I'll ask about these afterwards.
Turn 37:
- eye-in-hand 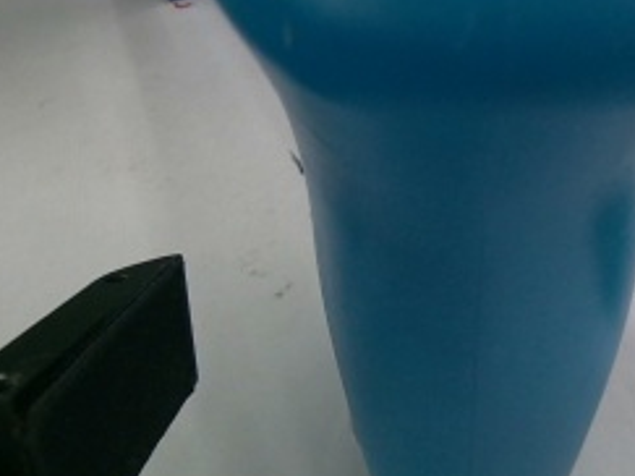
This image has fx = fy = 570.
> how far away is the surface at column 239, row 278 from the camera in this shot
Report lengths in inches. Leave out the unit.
8.3
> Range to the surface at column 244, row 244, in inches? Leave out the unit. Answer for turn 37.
8.7
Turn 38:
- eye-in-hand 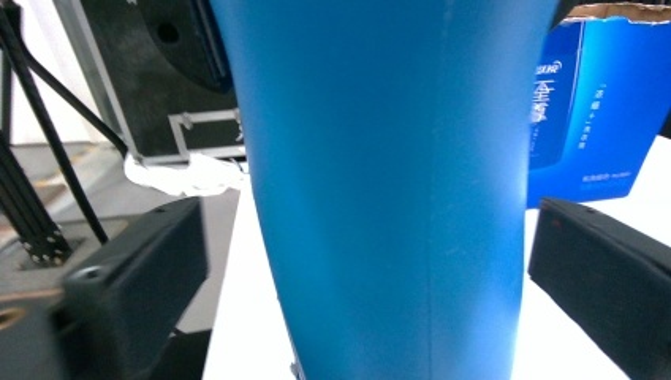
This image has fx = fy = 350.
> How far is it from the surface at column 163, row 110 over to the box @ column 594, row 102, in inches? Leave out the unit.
71.6
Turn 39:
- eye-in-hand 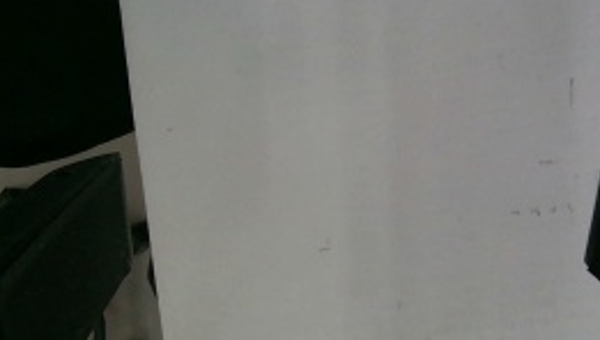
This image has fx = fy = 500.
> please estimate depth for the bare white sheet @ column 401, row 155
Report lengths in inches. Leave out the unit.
10.8
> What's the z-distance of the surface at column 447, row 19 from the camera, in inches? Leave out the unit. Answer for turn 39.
10.1
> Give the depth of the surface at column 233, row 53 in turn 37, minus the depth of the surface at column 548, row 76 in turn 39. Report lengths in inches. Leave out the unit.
2.1
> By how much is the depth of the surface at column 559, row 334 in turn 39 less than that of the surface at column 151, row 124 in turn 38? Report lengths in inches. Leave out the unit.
57.5
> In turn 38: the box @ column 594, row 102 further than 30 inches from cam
No.
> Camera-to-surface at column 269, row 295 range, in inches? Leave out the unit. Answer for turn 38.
10.0
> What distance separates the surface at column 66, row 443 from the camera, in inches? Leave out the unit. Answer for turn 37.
2.6
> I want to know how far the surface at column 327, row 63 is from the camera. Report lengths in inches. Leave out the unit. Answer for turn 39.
10.5
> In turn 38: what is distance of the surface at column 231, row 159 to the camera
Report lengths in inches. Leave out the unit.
74.2
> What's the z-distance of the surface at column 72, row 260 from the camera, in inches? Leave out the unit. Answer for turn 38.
51.2
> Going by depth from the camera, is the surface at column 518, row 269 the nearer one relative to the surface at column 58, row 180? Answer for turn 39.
No.
